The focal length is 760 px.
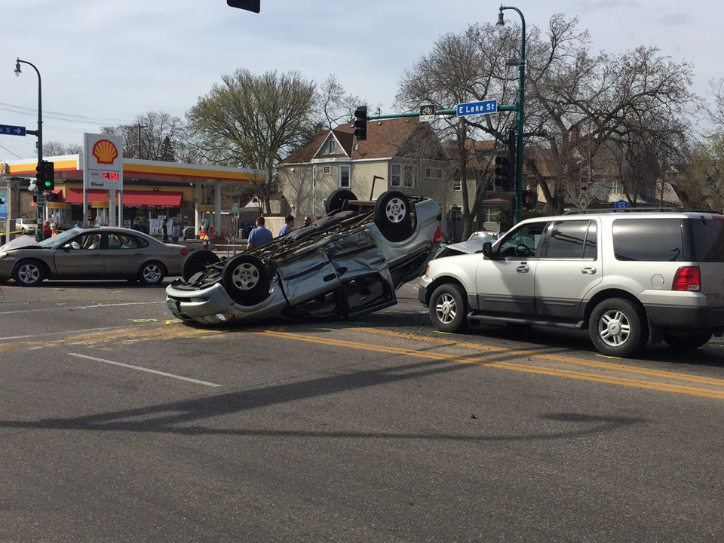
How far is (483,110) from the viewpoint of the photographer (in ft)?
76.0

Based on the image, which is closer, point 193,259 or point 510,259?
point 510,259

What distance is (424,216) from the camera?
12.0 meters

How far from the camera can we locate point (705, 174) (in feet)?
183

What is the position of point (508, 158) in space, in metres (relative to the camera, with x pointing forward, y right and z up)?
(21.29, 4.14, 3.18)

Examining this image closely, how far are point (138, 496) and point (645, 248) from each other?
6.32 m

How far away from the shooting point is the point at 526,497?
172 inches

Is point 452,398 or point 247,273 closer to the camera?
point 452,398

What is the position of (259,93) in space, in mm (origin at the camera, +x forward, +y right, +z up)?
(63430, -8434, 14766)

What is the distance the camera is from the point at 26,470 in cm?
500

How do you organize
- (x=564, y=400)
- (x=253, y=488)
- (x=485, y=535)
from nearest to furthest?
(x=485, y=535)
(x=253, y=488)
(x=564, y=400)

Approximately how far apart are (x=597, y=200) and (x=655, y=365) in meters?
52.9

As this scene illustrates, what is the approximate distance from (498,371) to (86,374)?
4.29m

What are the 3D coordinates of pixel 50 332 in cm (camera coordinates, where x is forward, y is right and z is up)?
(1078, -432, -85)

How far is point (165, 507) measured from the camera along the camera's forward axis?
14.2 ft

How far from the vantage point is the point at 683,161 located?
129 feet

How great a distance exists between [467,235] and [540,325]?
134ft

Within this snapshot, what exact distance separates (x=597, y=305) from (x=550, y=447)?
4.03m

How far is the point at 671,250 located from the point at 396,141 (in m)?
49.7

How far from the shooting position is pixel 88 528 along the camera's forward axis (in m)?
4.06

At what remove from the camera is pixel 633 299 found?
28.5ft

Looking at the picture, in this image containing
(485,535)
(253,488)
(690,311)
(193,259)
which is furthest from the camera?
(193,259)

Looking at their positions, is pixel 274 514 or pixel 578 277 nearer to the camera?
pixel 274 514
